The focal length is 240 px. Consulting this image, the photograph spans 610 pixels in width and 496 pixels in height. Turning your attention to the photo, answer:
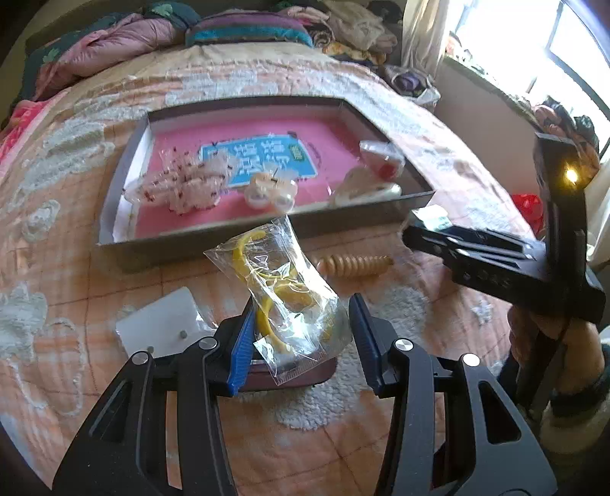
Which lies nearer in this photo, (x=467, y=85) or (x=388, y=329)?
(x=388, y=329)

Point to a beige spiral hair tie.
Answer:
(354, 264)

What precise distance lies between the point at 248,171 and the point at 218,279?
119mm

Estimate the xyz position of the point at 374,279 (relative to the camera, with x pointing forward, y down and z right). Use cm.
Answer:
(19.2, 3.1, 5.9)

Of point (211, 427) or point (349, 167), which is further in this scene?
point (349, 167)

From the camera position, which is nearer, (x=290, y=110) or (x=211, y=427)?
(x=211, y=427)

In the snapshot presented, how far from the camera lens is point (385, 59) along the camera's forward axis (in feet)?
4.216

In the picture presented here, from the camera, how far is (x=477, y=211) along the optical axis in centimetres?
28.6

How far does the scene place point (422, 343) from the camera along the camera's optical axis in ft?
0.549

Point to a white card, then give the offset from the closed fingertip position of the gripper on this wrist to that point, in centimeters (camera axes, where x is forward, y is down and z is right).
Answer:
[160,324], offset (-0.6, 1.8, -9.3)

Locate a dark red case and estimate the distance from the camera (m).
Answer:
(316,374), 0.125 m

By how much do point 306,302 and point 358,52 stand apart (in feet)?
5.943

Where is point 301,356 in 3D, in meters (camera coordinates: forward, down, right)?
(0.098, 0.051, -0.001)

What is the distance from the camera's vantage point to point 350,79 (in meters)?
0.522

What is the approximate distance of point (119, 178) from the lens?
162 mm

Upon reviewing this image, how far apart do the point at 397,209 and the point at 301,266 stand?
5.09 inches

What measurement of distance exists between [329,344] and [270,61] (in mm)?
693

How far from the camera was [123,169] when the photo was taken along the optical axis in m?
0.171

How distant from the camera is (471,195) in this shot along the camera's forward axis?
0.305 m

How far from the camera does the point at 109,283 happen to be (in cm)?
13.9
